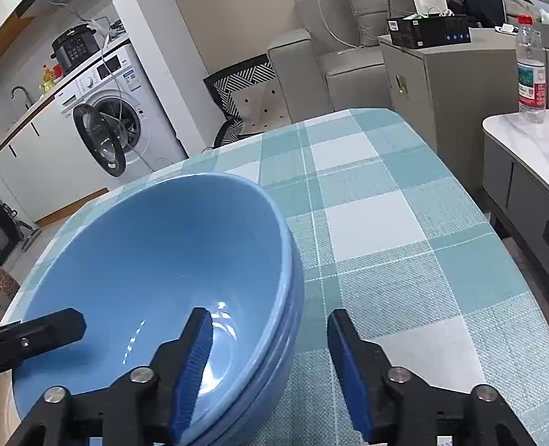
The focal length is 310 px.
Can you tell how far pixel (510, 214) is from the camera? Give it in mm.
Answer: approx. 452 mm
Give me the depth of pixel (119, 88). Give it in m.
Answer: approx. 1.365 m
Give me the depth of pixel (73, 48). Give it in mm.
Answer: approx. 1283 mm
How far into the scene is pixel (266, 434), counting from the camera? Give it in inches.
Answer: approx. 5.7 in
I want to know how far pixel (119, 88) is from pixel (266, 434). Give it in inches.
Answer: approx. 66.7 in
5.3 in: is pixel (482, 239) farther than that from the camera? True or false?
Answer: true
